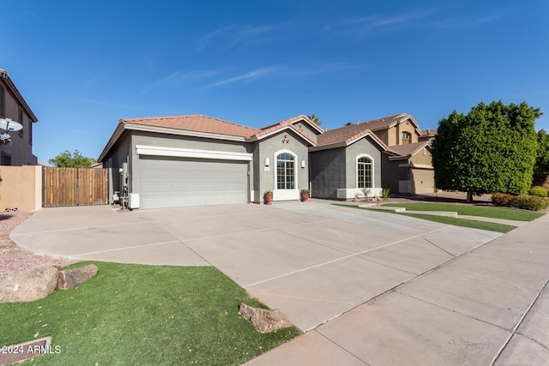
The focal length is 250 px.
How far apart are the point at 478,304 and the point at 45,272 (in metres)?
6.18

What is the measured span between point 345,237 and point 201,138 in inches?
386

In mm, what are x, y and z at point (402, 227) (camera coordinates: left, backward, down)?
(-4415, -8680, 1536)

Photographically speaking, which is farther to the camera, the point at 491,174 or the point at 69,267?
the point at 491,174

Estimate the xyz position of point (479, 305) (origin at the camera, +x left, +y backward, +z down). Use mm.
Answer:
(-2834, -3492, 1699)

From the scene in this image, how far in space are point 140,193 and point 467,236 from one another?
520 inches

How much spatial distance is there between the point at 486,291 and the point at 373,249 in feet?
7.74

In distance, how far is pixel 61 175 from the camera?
1332cm

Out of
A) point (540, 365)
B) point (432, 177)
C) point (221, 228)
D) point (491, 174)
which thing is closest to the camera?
point (540, 365)

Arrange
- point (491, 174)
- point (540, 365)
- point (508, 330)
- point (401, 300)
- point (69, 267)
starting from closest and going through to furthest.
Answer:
point (540, 365) < point (508, 330) < point (401, 300) < point (69, 267) < point (491, 174)

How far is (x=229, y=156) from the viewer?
575 inches

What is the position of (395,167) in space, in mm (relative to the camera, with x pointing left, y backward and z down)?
(-11593, -24078, -1475)

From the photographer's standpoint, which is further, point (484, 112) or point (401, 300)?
point (484, 112)

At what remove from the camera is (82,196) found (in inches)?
555

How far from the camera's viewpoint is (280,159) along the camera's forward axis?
15.8 metres

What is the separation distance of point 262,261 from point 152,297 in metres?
2.18

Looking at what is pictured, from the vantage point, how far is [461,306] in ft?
11.3

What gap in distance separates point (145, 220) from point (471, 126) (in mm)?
19703

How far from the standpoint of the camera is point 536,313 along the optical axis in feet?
10.9

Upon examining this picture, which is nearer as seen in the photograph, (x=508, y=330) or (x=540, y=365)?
(x=540, y=365)

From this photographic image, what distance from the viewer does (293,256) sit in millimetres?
5484

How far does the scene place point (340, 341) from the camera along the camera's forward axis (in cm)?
267

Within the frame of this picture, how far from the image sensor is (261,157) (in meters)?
14.9
